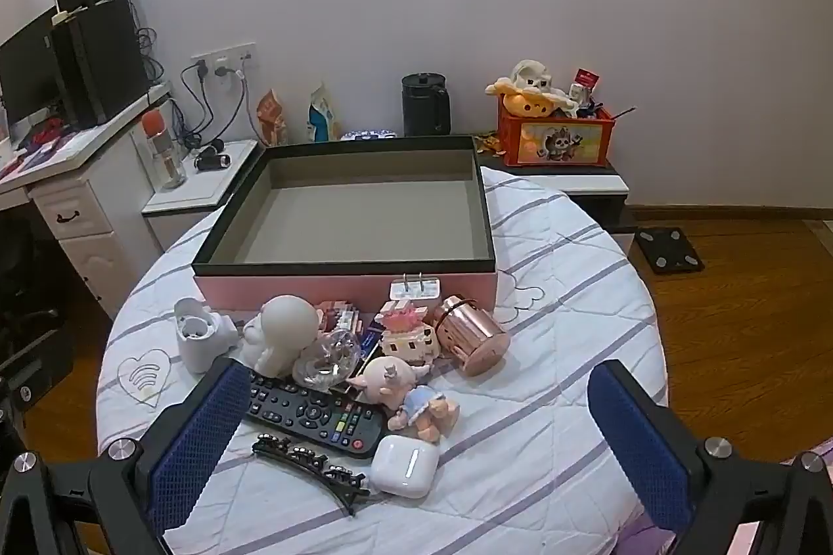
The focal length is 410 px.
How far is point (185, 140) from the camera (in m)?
1.272
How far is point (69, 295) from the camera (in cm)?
139.7
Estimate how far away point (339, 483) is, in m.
0.236
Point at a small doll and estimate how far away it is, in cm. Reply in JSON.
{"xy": [411, 390], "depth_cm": 28.2}
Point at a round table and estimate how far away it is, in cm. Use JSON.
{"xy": [556, 456], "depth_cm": 24.5}
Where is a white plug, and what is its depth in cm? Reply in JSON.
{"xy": [416, 289], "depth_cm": 32.2}
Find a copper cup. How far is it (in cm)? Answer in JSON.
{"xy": [473, 334], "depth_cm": 29.1}
